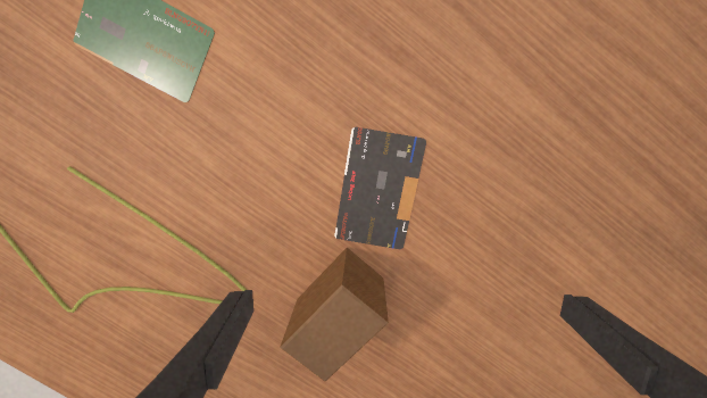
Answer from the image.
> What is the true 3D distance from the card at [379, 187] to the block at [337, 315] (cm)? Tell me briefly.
9.5 cm
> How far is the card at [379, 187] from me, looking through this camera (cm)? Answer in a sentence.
The camera is 25.0 cm from the card at [379, 187].
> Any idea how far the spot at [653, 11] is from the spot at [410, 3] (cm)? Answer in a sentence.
The distance is about 15.3 cm.
